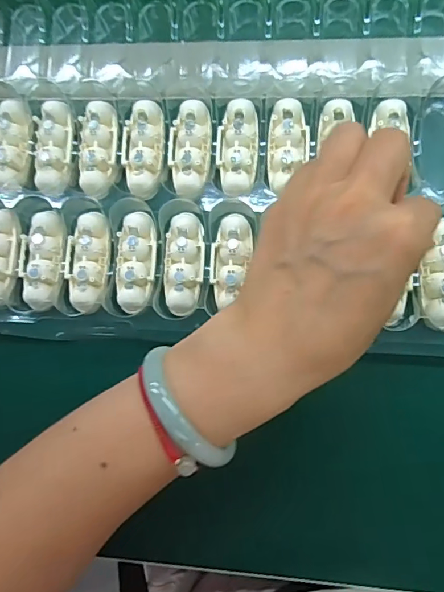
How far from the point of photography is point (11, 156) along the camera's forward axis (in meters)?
0.31

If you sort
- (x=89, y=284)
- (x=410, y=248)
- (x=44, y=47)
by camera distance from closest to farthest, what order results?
(x=410, y=248)
(x=89, y=284)
(x=44, y=47)

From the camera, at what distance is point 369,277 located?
17.9 centimetres

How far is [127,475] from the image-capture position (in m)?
0.19

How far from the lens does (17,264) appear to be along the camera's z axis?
0.30 meters

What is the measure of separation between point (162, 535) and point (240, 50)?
0.31 metres

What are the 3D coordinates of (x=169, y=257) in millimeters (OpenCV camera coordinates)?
(-33, -25, 293)

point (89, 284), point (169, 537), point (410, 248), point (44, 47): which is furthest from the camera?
point (44, 47)

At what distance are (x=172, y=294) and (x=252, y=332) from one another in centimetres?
10.4

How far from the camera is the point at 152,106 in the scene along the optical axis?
0.979ft

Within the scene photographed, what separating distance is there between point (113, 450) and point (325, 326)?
0.339 ft

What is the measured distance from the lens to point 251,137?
0.954 feet

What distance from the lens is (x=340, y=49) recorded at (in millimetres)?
299

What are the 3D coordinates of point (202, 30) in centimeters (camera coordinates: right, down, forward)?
(-1.4, -19.0, 32.7)

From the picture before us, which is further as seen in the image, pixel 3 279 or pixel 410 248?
pixel 3 279

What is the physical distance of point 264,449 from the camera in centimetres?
29.2

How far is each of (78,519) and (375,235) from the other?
171 mm

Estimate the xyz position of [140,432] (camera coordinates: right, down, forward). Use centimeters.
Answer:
(-3.5, 5.8, 19.5)

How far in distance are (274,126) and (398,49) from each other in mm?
97

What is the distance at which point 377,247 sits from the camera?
178 millimetres

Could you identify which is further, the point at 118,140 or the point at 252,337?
the point at 118,140

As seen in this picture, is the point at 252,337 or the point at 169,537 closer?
the point at 252,337

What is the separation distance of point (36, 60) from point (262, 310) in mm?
259
